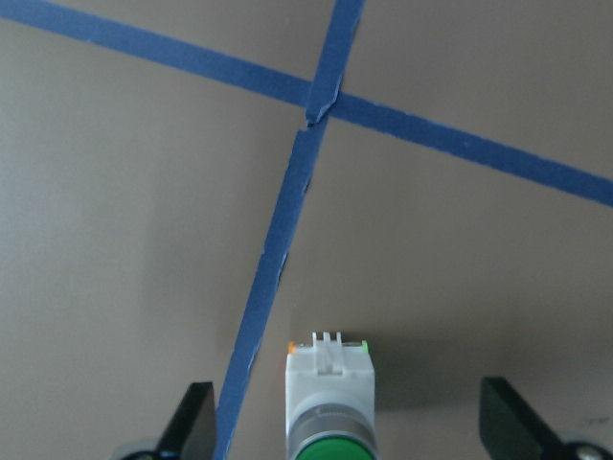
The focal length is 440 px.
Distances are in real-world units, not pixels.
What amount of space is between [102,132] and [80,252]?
49 millimetres

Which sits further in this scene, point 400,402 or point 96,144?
point 400,402

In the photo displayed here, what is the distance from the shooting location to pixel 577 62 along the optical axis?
0.170m

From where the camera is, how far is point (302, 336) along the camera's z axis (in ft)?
0.616

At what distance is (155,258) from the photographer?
0.181 meters

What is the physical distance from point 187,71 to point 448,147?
10.6 centimetres

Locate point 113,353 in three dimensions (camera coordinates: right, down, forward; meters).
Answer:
(-0.085, 0.054, 0.189)

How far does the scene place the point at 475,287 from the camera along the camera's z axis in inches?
7.30

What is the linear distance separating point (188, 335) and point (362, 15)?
0.479ft

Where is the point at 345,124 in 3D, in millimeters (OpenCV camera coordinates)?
(13, -40, 173)

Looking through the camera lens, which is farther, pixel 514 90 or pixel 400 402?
pixel 400 402

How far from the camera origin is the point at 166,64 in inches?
6.65

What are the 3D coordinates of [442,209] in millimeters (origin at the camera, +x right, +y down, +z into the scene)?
(53, -7, 179)

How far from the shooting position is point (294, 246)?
7.13 inches

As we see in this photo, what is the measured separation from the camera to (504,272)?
0.605 feet

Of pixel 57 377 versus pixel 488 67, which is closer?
pixel 488 67

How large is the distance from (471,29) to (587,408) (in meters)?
0.170

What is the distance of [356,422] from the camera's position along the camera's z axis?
0.474 feet

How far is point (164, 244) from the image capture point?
180mm

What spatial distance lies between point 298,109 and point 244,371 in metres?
0.111

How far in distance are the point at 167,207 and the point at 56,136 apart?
50mm
